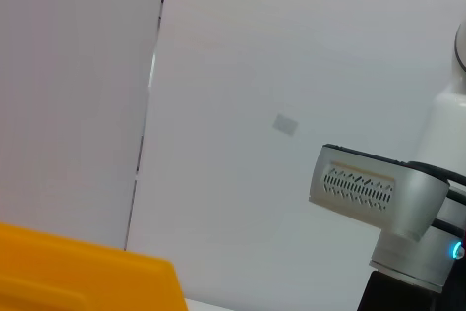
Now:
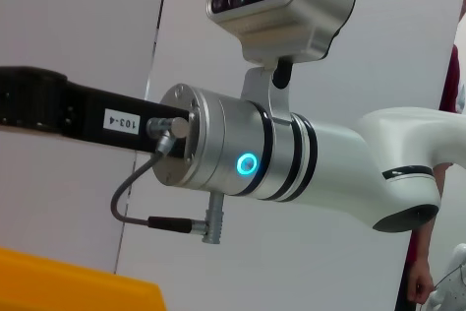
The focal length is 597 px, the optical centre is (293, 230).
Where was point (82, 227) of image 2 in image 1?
[91, 204]
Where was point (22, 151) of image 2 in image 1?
[28, 126]
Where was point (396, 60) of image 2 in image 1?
[409, 27]
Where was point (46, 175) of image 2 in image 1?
[54, 151]
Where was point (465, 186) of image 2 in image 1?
out of view
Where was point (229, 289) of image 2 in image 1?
[240, 265]
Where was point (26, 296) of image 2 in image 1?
[37, 274]
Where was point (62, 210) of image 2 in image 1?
[70, 186]
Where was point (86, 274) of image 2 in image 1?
[97, 251]
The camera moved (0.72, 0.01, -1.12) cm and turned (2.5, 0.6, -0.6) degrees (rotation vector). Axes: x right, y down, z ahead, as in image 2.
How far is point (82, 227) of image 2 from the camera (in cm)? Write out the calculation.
In image 1: (91, 204)
Lens distortion: small
With the camera's turn undone = (91, 204) rotated by (-2.5, -0.6, 0.6) degrees = (84, 228)
Shift in x = 84 - 82 = 2 px, too small to triangulate
Estimated depth ≈ 78.9 cm
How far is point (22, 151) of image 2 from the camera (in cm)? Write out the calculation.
In image 1: (28, 126)
Lens distortion: small
With the camera's turn undone = (28, 126) rotated by (-2.5, -0.6, 0.6) degrees = (23, 149)
Shift in y = 149 - 151 = -2 px, too small to triangulate
Estimated depth ≈ 64.5 cm
